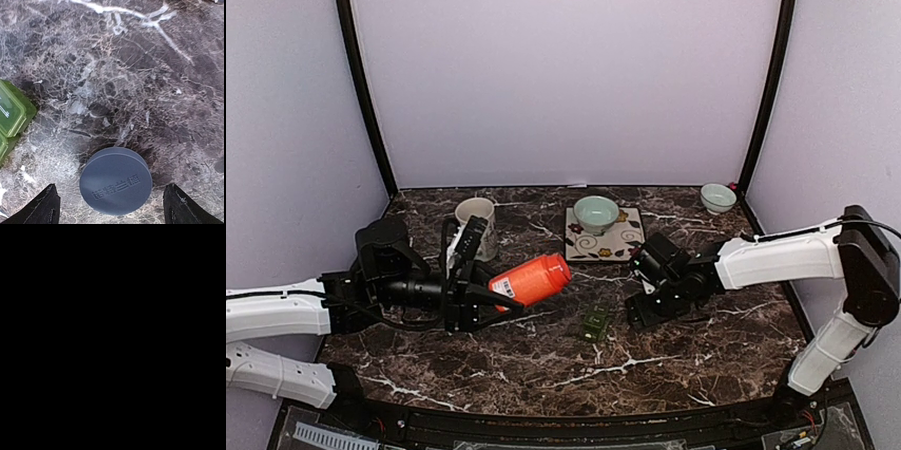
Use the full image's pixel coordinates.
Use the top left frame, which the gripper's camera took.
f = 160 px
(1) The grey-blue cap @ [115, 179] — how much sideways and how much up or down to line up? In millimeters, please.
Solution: 3 millimetres to the right, 3 millimetres up.
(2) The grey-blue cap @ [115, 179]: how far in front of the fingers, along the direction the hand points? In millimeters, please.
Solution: 10 millimetres.
